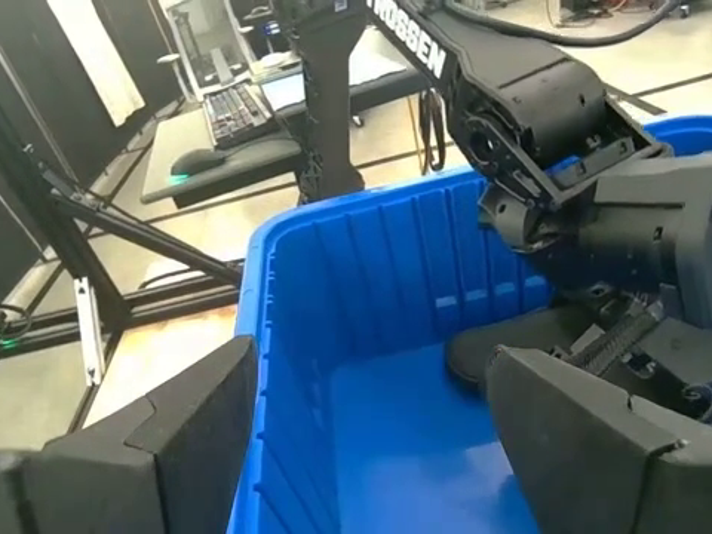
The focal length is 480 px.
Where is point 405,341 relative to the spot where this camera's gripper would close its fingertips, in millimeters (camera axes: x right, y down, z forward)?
(53, 66, 445)

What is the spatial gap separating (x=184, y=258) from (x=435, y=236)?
367 mm

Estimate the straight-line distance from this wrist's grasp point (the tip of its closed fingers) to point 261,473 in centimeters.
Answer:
18.1

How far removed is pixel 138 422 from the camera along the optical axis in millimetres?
64

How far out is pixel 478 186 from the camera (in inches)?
18.12

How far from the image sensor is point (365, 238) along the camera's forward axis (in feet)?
1.56

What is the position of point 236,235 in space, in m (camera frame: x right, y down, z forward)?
(-0.667, -0.178, 2.647)

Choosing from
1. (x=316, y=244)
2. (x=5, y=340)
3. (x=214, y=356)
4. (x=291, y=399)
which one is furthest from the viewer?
(x=5, y=340)

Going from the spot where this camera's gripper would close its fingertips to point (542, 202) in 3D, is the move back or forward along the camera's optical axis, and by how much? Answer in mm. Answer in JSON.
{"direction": "forward", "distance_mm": 163}

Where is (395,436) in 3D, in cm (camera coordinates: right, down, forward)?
(3.8, 16.7, 47.6)

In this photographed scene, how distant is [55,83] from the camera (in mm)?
3359

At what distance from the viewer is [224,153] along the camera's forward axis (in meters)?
1.04

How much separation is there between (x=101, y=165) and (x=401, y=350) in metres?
3.89

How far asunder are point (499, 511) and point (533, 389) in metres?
0.37

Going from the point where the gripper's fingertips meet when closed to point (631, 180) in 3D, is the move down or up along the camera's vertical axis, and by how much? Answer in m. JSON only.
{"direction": "up", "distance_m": 0.062}

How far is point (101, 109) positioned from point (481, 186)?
4.25 meters

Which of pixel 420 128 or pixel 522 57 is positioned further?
pixel 420 128

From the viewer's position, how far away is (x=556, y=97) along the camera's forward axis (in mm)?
270

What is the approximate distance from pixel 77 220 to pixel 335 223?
427mm

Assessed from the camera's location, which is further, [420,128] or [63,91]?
[63,91]

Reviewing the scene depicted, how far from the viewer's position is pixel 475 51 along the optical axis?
29.3 centimetres

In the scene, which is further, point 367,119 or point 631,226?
point 367,119

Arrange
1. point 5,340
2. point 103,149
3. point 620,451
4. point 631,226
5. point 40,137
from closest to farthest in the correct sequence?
point 620,451 < point 631,226 < point 5,340 < point 40,137 < point 103,149

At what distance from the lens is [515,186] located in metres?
0.28

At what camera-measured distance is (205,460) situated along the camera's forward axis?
0.234ft

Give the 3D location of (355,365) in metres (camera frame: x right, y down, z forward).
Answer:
(-0.002, 0.114, 0.560)

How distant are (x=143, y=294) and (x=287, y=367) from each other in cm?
46.5
